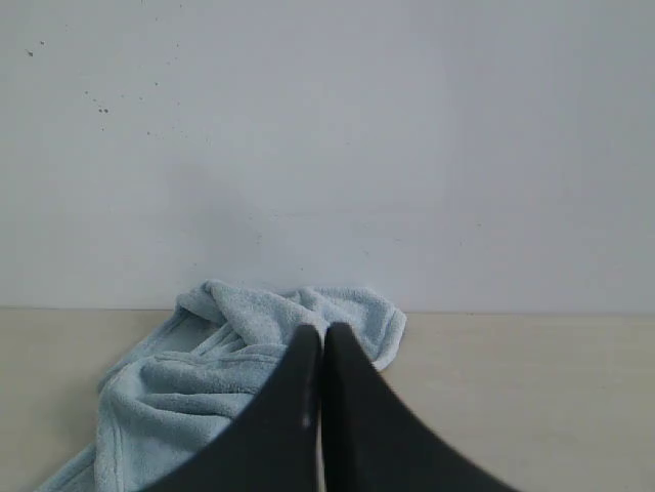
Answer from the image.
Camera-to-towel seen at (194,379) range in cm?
55.2
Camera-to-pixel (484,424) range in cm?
46.4
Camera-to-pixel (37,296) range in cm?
83.0
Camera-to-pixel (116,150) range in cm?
69.2
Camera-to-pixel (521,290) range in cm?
66.4
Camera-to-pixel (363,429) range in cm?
7.3
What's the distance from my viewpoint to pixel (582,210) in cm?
60.5
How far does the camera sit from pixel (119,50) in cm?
63.3
